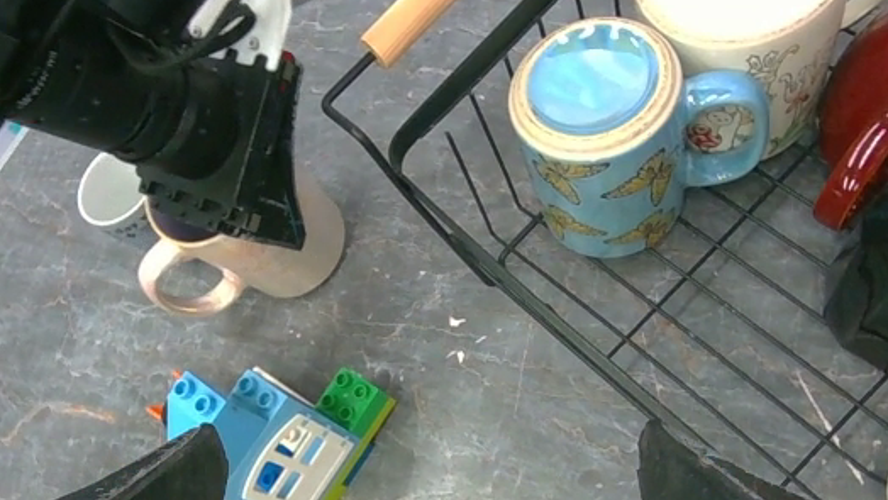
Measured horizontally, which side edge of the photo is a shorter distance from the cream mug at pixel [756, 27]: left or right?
right
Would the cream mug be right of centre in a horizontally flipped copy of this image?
no
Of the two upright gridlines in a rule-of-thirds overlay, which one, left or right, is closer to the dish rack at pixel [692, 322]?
right
